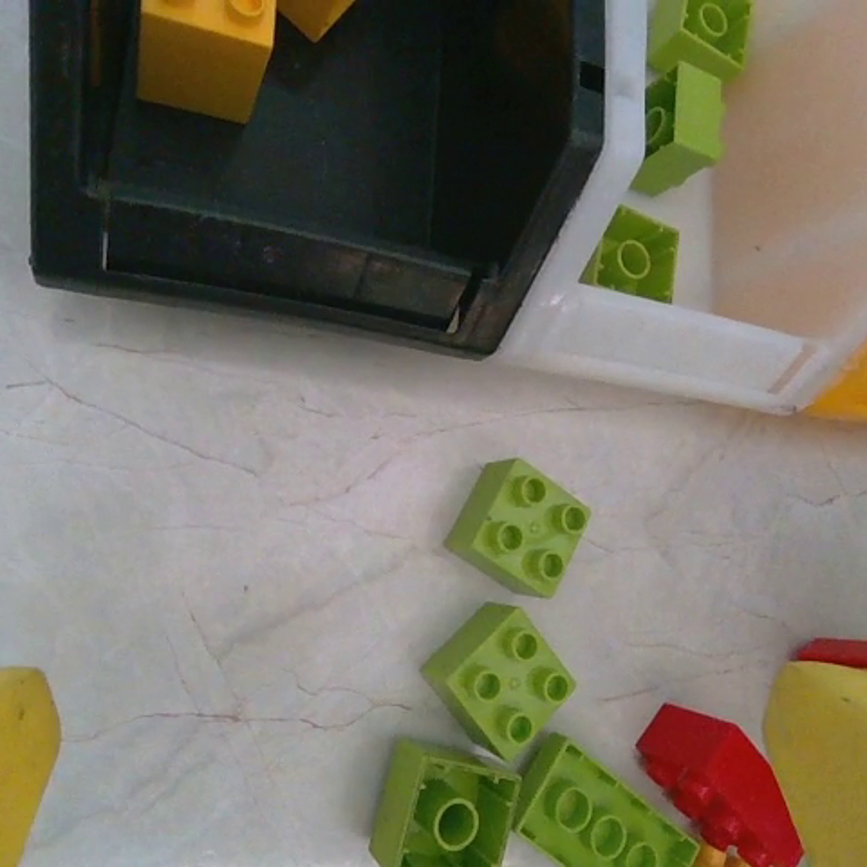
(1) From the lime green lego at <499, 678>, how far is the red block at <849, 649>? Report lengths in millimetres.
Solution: 156 mm.
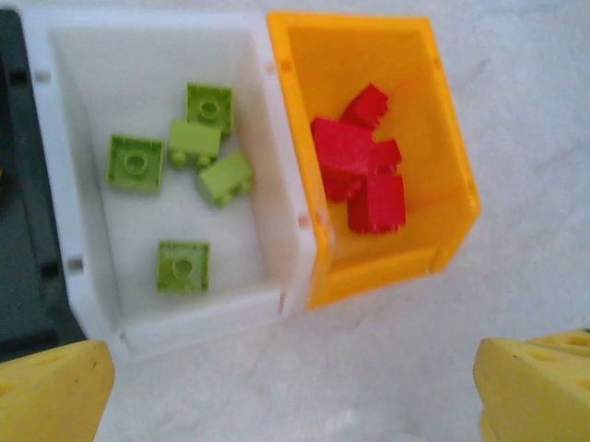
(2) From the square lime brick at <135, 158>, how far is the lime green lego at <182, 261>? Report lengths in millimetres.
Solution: 72 mm.
